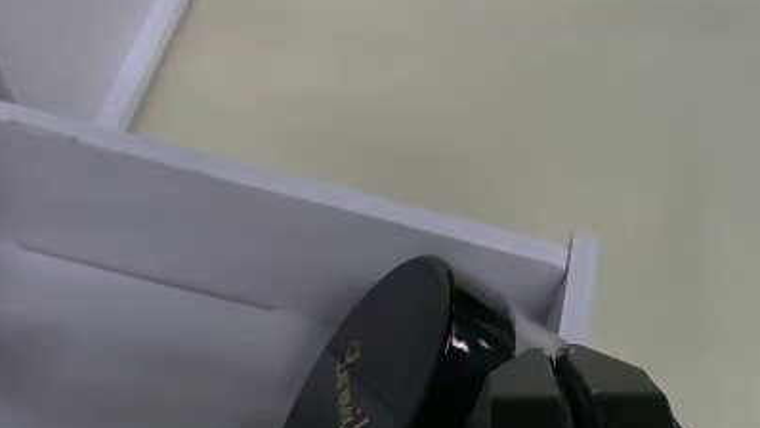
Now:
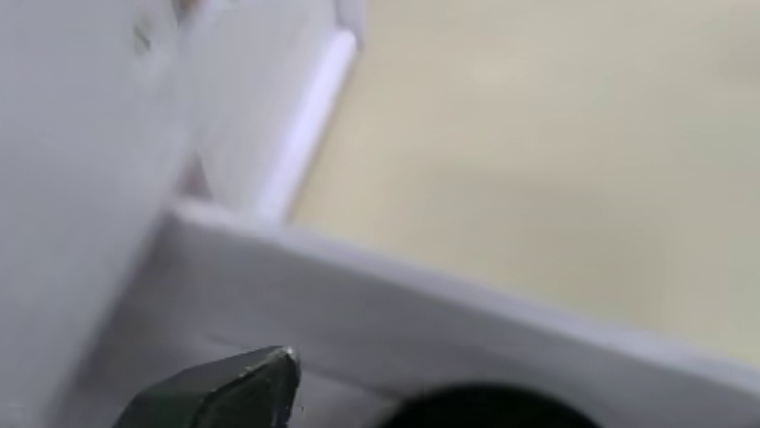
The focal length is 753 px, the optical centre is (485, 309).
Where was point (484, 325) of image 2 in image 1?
[278, 209]
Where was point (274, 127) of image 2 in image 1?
[99, 50]
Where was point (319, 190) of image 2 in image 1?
[163, 122]
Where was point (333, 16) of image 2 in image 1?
out of view
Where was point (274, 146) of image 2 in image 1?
[101, 70]
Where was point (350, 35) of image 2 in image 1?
out of view
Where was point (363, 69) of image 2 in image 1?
[210, 7]
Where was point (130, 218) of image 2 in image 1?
out of view
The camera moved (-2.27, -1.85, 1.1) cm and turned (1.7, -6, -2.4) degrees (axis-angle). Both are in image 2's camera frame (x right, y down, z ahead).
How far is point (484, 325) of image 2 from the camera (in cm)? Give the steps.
Match in image 1: (278, 209)
Lens distortion: small
With the camera's turn undone = (278, 209) rotated by (-1.7, 6, 2.4) degrees = (365, 227)
Disparity in x = 365 - 484 = -119 px
Pixels from centre = 365 - 485 = -120 px
Depth = (focal length * move right - pixels from centre * move ahead) / disparity = (753 * (-2.27) - (-120) * 1.1) / (-119) = (-1709.31 - (-132)) / (-119) = -1577.31 / (-119) = 13.3 cm
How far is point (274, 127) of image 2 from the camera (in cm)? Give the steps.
Match in image 1: (99, 50)
Lens distortion: small
With the camera's turn undone = (99, 50) rotated by (-1.7, 6, 2.4) degrees = (207, 72)
Disparity in x = 207 - 274 = -67 px
Pixels from centre = 207 - 485 = -278 px
Depth = (focal length * move right - pixels from centre * move ahead) / disparity = (753 * (-2.27) - (-278) * 1.1) / (-67) = (-1709.31 - (-305.8)) / (-67) = -1403.51 / (-67) = 20.9 cm
